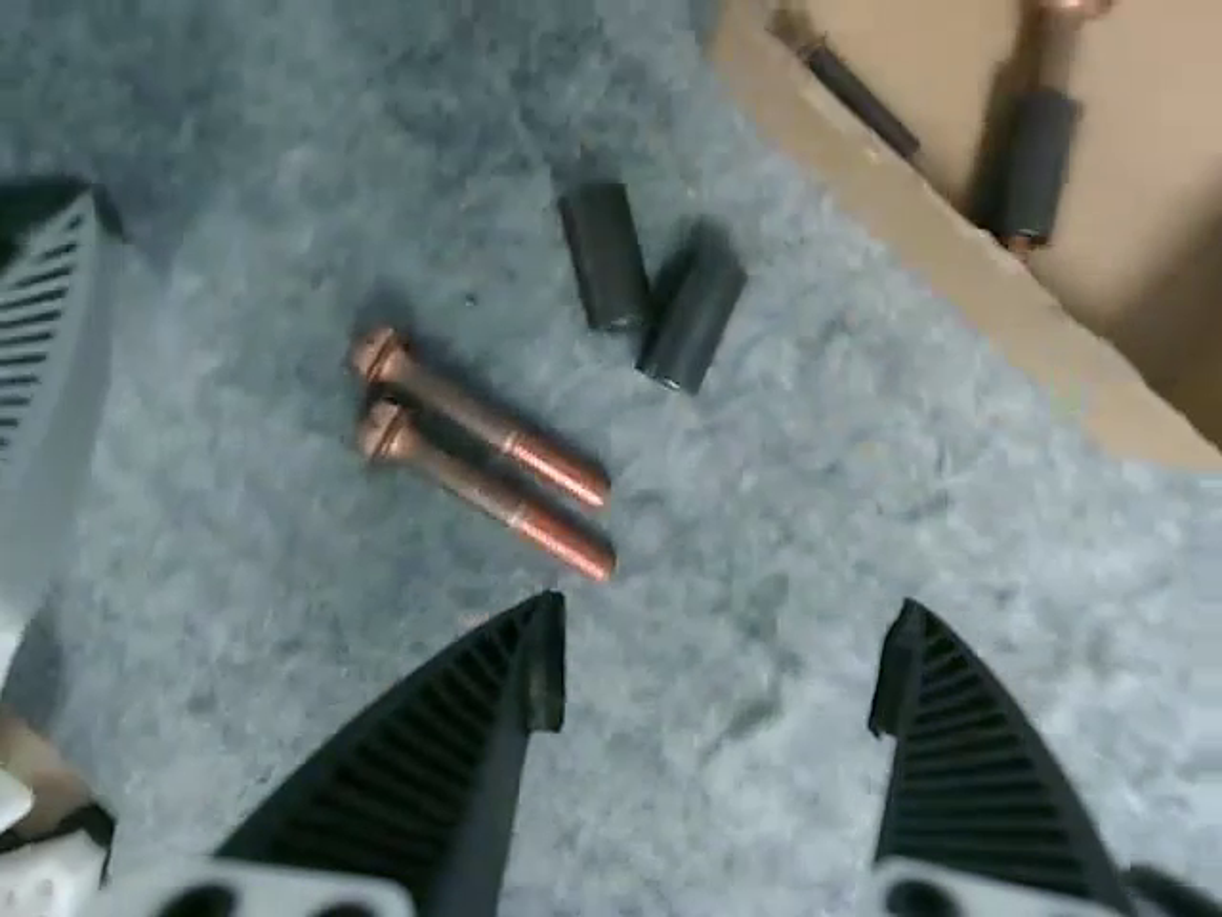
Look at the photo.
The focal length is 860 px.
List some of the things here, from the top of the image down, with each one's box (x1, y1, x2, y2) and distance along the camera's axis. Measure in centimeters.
cardboard box: [708, 0, 1222, 470], 21.9 cm
copper bolt with black sleeve: [993, 0, 1113, 260], 19.9 cm
copper bolt with black sleeve: [773, 8, 920, 162], 21.0 cm
copper bolt: [1004, 235, 1035, 264], 20.9 cm
copper bolt: [351, 329, 609, 508], 21.6 cm
copper bolt: [359, 401, 617, 581], 21.3 cm

